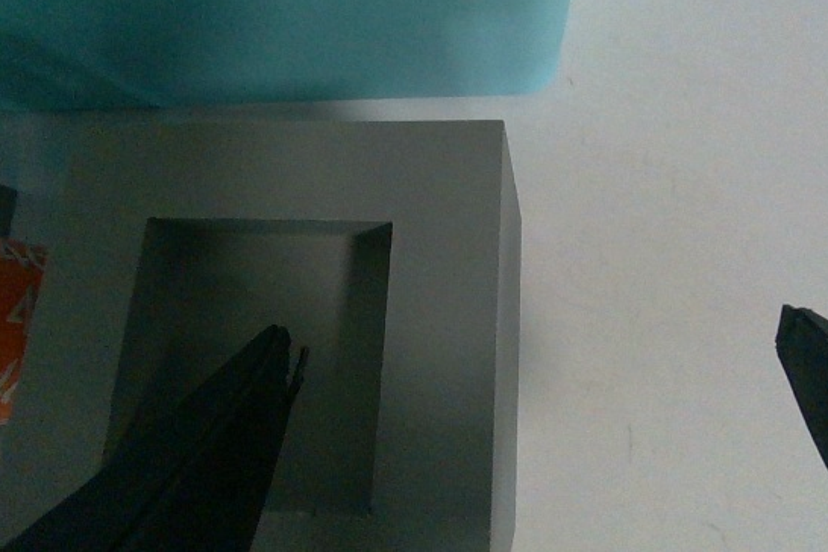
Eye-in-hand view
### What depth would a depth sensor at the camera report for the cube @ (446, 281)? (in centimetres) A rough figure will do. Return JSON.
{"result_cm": 11}

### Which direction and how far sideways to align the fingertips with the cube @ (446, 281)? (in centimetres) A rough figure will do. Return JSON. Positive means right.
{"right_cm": -1}

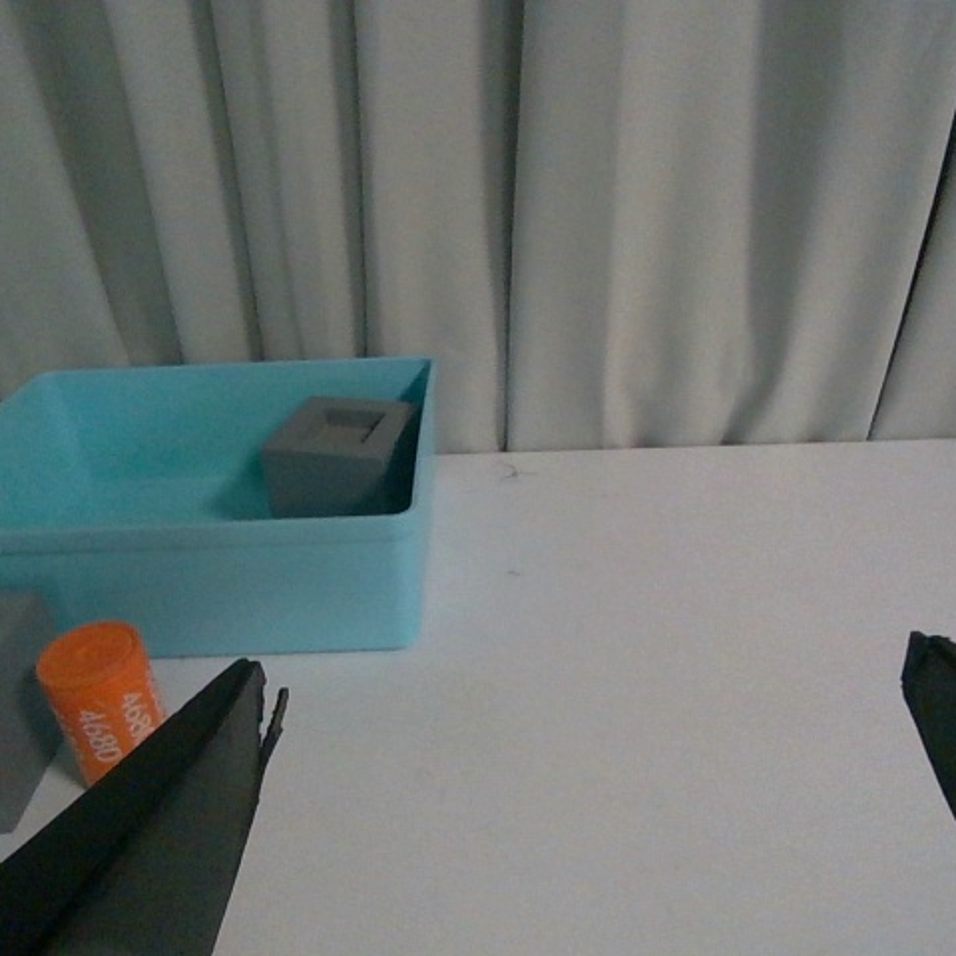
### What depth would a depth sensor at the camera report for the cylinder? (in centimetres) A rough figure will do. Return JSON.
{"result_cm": 36}

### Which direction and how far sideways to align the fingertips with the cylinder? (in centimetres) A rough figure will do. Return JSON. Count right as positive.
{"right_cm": -18}

